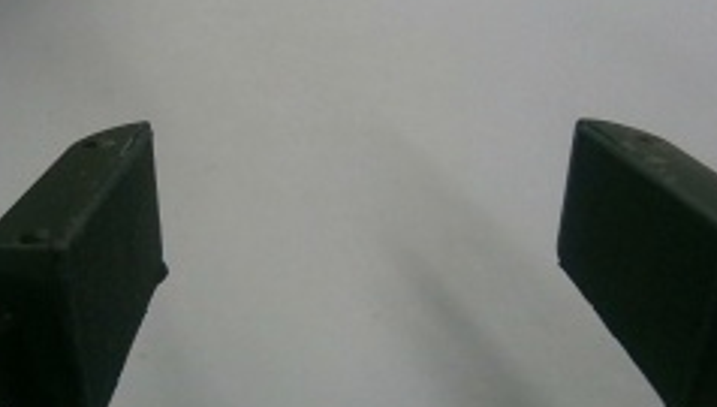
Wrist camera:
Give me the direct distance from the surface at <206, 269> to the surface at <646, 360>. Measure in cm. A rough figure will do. 13cm
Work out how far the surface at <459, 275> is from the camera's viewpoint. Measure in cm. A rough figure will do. 17cm
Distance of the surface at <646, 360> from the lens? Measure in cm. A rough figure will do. 9cm
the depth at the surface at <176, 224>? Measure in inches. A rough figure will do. 8in
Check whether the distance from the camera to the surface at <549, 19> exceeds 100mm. Yes
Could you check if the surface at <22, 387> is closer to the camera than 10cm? Yes
